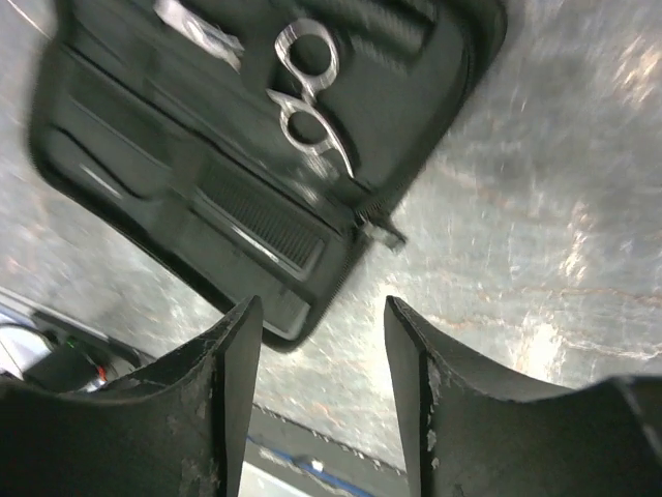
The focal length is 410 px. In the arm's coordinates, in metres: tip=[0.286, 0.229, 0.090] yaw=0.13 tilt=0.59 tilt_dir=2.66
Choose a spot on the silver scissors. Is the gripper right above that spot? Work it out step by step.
Silver scissors: at (300, 28)
Where the gripper would land: (395, 223)
Error right in the picture ~ -0.041 m
Error up in the picture ~ 0.087 m
Picture right, in the arm's axes = (cos(yaw), sin(yaw)) = (cos(0.13), sin(0.13)) = (0.992, 0.130)
Picture up, in the arm's axes = (-sin(yaw), cos(yaw)) = (-0.130, 0.992)
Move = error right * picture right + error up * picture up = -0.041 * (0.992, 0.130) + 0.087 * (-0.130, 0.992) = (-0.052, 0.081) m
Target = tip + move = (0.286, 0.229) + (-0.052, 0.081) = (0.234, 0.310) m
Length of the move = sqrt((-0.052)**2 + 0.081**2) = 0.096 m
Lined up (within 0.02 m)? 0.096 >= 0.02, so no
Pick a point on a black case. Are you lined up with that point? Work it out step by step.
Black case: at (163, 140)
Where the gripper would land: (395, 223)
Error right in the picture ~ -0.140 m
Error up in the picture ~ 0.028 m
Picture right, in the arm's axes = (cos(yaw), sin(yaw)) = (cos(0.13), sin(0.13)) = (0.992, 0.130)
Picture up, in the arm's axes = (-sin(yaw), cos(yaw)) = (-0.130, 0.992)
Move = error right * picture right + error up * picture up = -0.140 * (0.992, 0.130) + 0.028 * (-0.130, 0.992) = (-0.143, 0.010) m
Target = tip + move = (0.286, 0.229) + (-0.143, 0.010) = (0.143, 0.239) m
Length of the move = sqrt((-0.143)**2 + 0.010**2) = 0.143 m
Lined up (within 0.02 m)? 0.143 >= 0.02, so no
